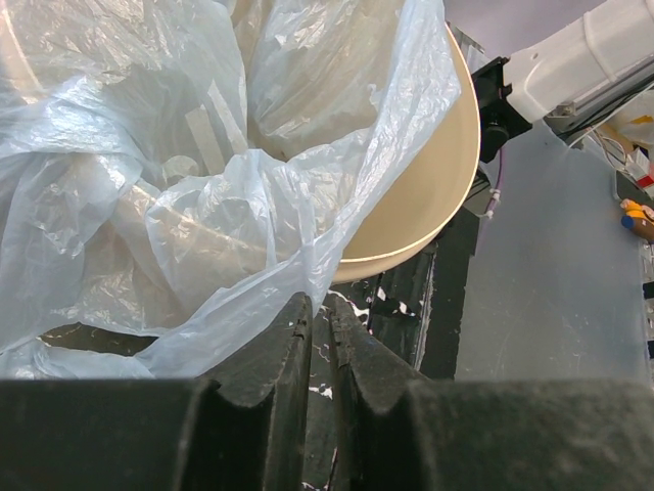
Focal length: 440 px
Prompt: Point <241, 451> is how far from the camera? Roughly is fine.
Response: It's roughly 51 mm from the lens.

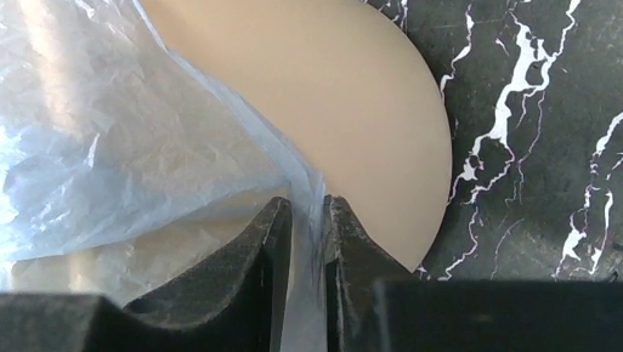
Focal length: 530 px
Prompt: Point <528, 181> is how far from the camera? Roughly is fine.
Response: It's roughly 279 mm from the lens.

